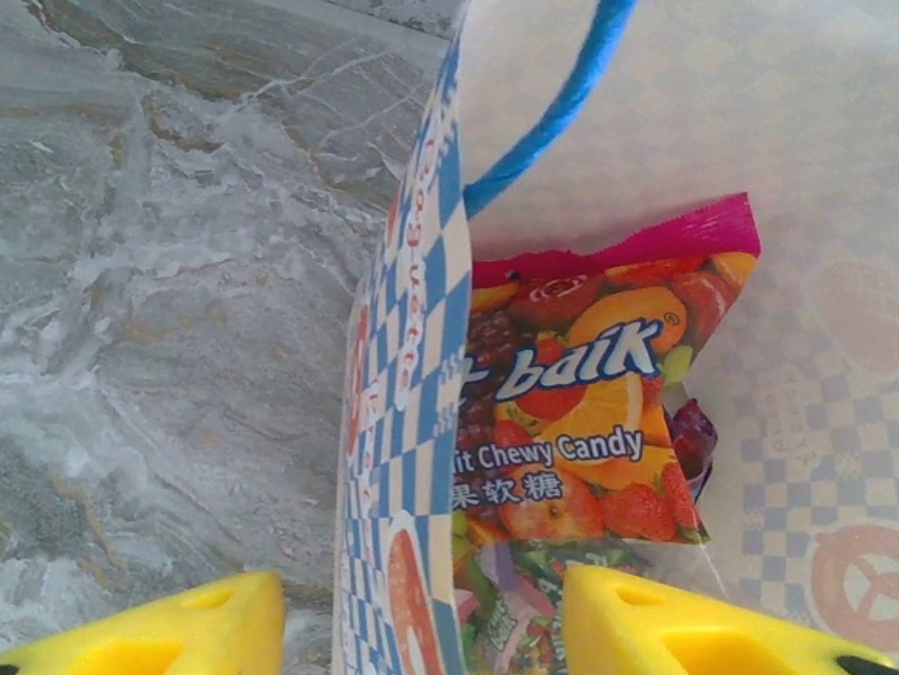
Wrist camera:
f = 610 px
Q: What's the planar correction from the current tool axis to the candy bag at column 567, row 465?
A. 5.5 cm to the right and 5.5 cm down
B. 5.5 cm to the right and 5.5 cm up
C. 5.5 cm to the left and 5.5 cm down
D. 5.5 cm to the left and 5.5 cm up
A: A
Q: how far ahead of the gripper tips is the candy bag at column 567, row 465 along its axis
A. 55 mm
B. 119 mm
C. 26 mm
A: B
